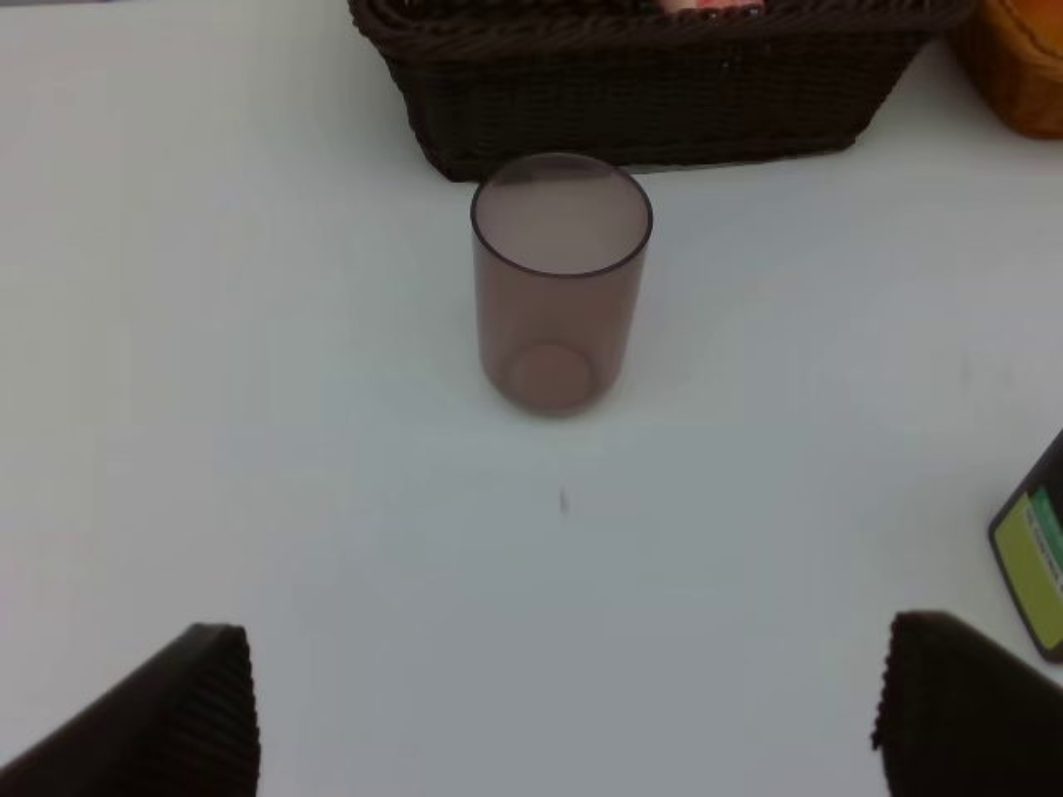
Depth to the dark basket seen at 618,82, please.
The dark basket seen at 618,82 sits 47.4 cm from the camera.
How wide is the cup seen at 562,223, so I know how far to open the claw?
The span of the cup seen at 562,223 from edge to edge is 6.1 cm.
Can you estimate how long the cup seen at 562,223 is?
In real life, the cup seen at 562,223 is about 10.7 cm long.
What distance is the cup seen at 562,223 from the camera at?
The camera sees the cup seen at 562,223 at a depth of 39.9 cm.
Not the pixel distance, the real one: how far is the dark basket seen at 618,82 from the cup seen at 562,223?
The dark basket seen at 618,82 and the cup seen at 562,223 sit about 11.2 cm from each other.
